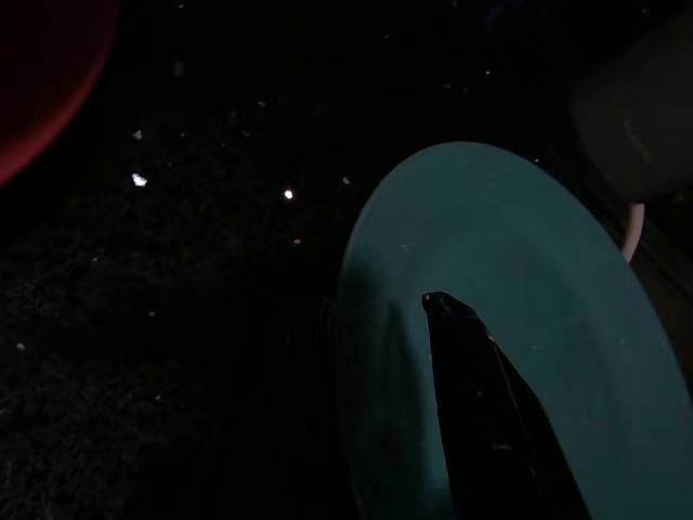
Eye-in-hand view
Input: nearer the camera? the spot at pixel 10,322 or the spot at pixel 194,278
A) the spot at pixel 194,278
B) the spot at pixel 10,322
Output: B)
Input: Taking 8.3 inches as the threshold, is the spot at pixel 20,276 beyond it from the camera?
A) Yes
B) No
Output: B)
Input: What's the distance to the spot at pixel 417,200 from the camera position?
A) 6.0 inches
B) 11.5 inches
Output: A)
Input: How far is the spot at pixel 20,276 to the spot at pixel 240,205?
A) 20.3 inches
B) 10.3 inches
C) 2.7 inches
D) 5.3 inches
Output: C)
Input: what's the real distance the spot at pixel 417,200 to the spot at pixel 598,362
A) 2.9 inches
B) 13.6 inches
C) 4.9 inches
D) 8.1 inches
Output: C)
